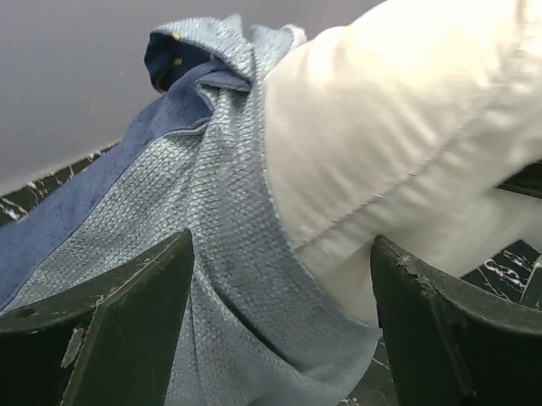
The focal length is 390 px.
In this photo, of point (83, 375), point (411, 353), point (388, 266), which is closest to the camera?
point (83, 375)

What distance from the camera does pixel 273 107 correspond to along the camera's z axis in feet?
0.513

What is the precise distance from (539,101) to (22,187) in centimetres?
65.5

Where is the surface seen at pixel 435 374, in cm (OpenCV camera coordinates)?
(3.5, 3.6, 8.2)

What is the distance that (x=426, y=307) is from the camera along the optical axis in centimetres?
8.7

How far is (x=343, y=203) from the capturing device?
0.148 metres

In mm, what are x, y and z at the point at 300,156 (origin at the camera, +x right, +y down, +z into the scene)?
(11, -18, 150)

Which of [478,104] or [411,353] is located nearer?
[411,353]

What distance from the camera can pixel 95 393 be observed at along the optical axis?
0.076 meters

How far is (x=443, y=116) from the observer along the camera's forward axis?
0.132m

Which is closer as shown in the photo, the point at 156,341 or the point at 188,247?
the point at 156,341

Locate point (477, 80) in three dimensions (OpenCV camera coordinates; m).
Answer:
(0.069, -0.041, 0.126)

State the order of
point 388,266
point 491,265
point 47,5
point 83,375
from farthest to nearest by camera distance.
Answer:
1. point 491,265
2. point 47,5
3. point 388,266
4. point 83,375

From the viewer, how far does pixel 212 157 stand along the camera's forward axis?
161 mm

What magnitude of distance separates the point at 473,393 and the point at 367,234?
0.291 ft

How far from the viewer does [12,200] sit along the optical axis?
0.575m

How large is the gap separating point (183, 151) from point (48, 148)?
53.3cm

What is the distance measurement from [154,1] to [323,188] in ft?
1.797

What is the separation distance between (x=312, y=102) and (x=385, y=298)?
0.075m

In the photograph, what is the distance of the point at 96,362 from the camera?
7.6 centimetres

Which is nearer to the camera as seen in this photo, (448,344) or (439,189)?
(448,344)

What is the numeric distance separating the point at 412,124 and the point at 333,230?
0.049 metres

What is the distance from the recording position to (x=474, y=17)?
0.129 metres
